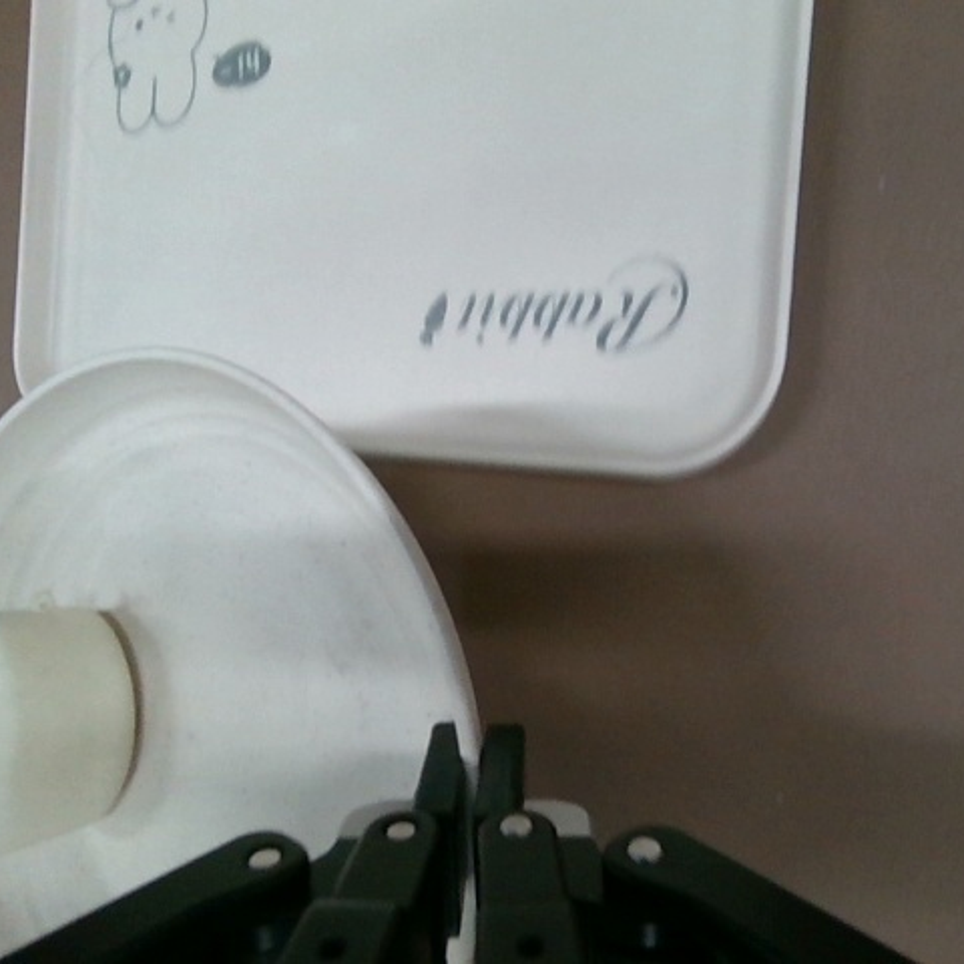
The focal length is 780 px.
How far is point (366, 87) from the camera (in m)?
0.260
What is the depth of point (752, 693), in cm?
21.1
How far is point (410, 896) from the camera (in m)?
0.099
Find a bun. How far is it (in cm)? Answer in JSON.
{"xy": [31, 734], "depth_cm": 18.8}
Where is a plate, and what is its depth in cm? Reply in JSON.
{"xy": [163, 603], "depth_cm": 21.0}
